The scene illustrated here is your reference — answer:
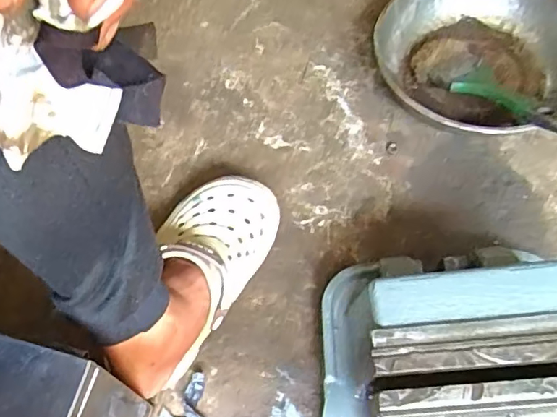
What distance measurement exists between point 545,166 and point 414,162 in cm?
14.9

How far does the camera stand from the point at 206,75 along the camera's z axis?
0.779 m

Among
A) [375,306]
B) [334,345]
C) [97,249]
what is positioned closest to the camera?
[97,249]

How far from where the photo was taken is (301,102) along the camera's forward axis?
750mm

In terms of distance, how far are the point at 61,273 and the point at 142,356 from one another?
140 mm

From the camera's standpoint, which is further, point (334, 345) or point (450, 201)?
point (450, 201)

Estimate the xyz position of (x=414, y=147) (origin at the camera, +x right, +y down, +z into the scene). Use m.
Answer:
(0.162, -0.071, 0.704)

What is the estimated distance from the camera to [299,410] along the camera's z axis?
21.53 inches

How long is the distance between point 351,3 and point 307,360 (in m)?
0.523

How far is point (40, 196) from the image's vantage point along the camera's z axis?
0.999 feet

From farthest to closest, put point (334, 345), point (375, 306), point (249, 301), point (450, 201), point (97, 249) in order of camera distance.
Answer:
1. point (450, 201)
2. point (249, 301)
3. point (334, 345)
4. point (375, 306)
5. point (97, 249)

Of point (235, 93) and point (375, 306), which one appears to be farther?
point (235, 93)

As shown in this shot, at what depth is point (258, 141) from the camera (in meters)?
0.715

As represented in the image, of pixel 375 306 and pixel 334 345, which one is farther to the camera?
pixel 334 345

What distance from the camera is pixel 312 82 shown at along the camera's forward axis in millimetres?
768

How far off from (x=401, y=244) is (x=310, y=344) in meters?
0.157

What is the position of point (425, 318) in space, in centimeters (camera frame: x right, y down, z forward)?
(12.0, 9.2, 45.9)

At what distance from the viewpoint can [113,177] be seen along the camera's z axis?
1.055ft

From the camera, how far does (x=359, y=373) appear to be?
0.530m

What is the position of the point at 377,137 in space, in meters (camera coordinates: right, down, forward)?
(0.119, -0.085, 0.712)

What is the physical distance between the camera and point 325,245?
0.645m

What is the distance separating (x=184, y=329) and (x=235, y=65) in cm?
43.5

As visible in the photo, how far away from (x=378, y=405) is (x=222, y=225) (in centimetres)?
25.9
